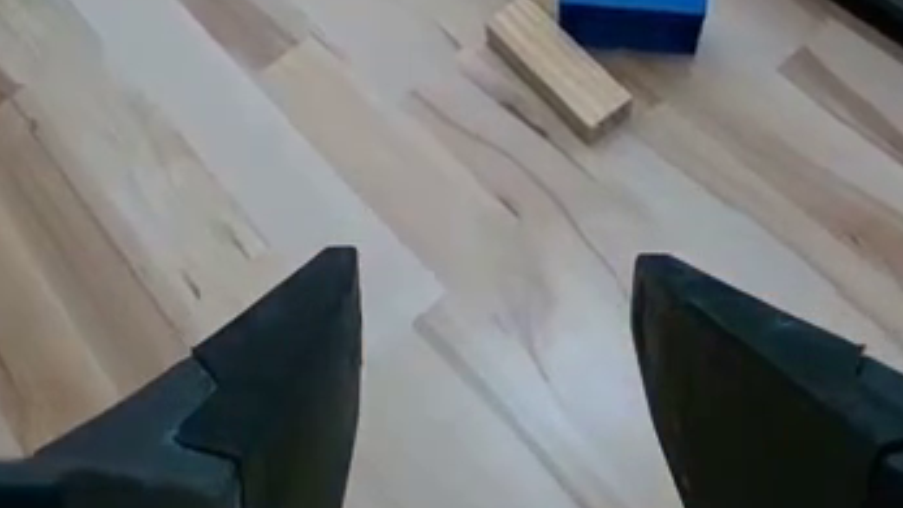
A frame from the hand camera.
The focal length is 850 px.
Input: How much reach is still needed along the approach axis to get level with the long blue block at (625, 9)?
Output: 0.274 meters
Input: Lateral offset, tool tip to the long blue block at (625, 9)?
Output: Right: 0.080 meters
